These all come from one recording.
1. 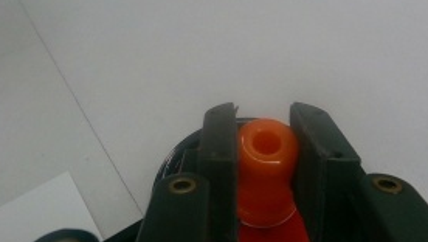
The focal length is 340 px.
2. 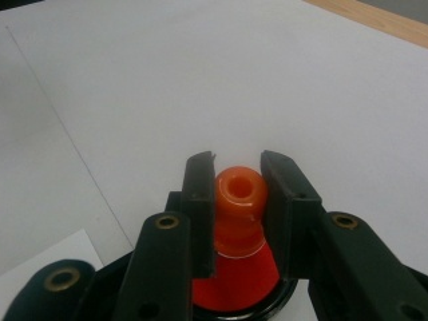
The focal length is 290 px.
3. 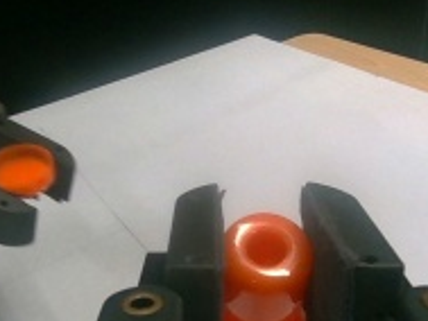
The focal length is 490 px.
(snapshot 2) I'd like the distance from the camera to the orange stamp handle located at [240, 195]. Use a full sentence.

The orange stamp handle located at [240, 195] appears at a camera distance of 9.3 cm.

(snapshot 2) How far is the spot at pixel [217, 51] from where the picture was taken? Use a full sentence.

From where the picture was taken, the spot at pixel [217, 51] is about 26.8 cm away.

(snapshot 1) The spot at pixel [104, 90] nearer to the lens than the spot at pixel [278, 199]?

No

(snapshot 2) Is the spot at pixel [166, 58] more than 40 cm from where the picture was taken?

No

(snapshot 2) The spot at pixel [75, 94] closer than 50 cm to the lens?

Yes

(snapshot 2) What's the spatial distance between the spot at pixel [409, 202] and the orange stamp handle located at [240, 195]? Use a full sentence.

The spot at pixel [409, 202] and the orange stamp handle located at [240, 195] sit about 11.9 cm from each other.

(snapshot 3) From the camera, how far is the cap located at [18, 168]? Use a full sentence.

Along the camera's viewing axis, the cap located at [18, 168] is 19.6 cm out.

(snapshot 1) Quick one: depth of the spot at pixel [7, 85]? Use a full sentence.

Seen from the camera, the spot at pixel [7, 85] lies at a depth of 17.7 cm.

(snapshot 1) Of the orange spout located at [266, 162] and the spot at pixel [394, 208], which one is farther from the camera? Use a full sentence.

For the spot at pixel [394, 208] versus the orange spout located at [266, 162], the deeper object is the orange spout located at [266, 162].

